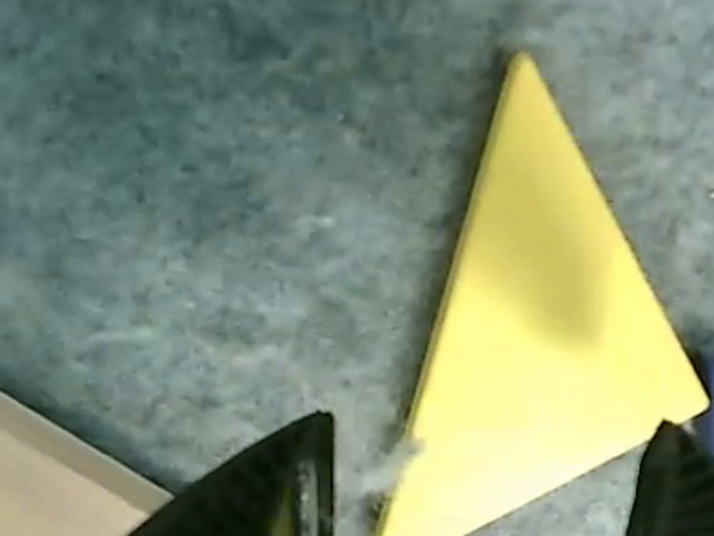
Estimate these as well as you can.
<question>So how far away from us is the yellow triangle seen at (540, 322) in this picture? I need it in inches. Format: JSON</question>
<answer>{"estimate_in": 5.5}</answer>
<question>I want to know how far point (331, 318) is from the camera. I need it in inches. Format: JSON</question>
<answer>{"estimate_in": 5.8}</answer>
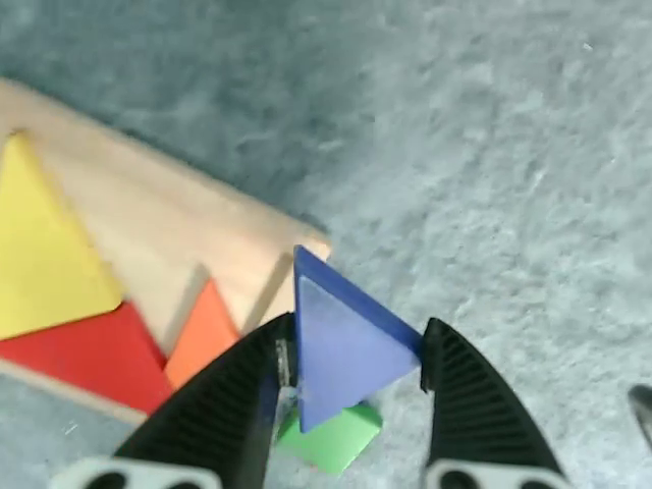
<question>So how far away from us is the green square seen at (332, 437) in this picture? I need it in inches. Format: JSON</question>
<answer>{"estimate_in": 8.0}</answer>
<question>I want to know how far the dark blue triangle seen at (332, 336) is from the camera. I need it in inches. Format: JSON</question>
<answer>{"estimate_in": 4.4}</answer>
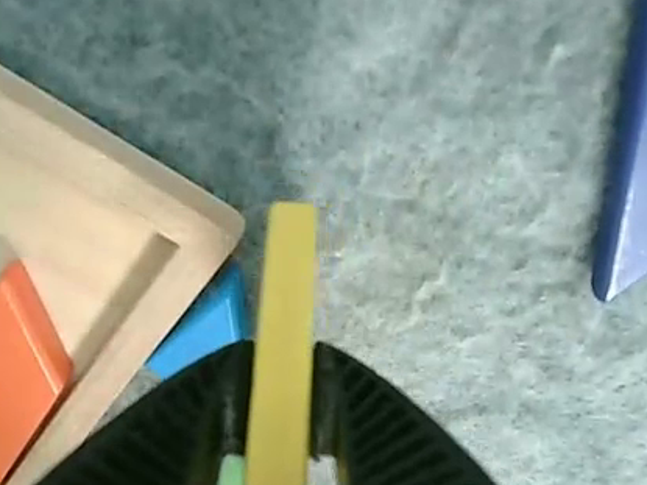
<question>So how far away from us is point (482, 8) in this picture? I need it in inches. Format: JSON</question>
<answer>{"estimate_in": 5.1}</answer>
<question>I want to know how far point (39, 31) is from the camera. I need it in inches. Format: JSON</question>
<answer>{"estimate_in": 5.3}</answer>
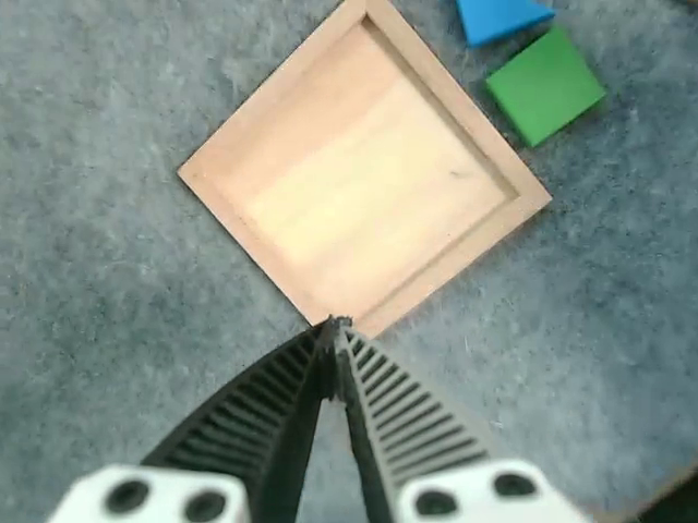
<question>So how far away from us is the wooden tray seen at (360, 173) in this picture? I need it in inches. Format: JSON</question>
<answer>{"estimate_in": 8.9}</answer>
<question>I want to know how far point (326, 490) is from the camera. I need it in inches. Format: JSON</question>
<answer>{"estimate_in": 10.2}</answer>
